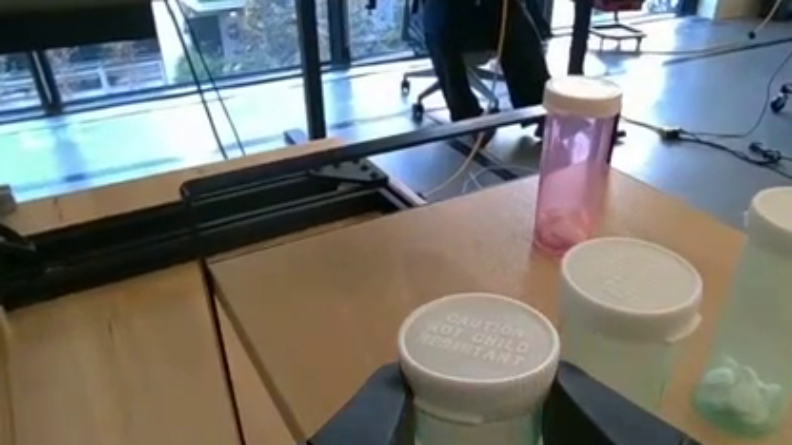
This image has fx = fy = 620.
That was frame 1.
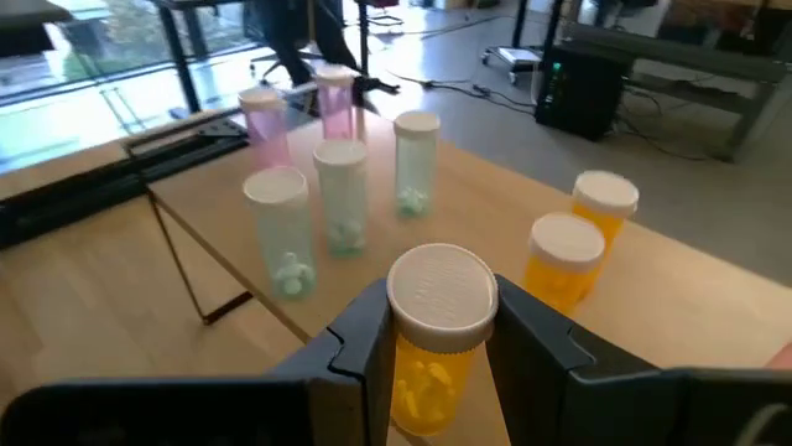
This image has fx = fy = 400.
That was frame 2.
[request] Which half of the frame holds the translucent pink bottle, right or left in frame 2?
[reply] left
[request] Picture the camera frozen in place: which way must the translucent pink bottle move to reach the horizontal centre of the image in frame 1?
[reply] left
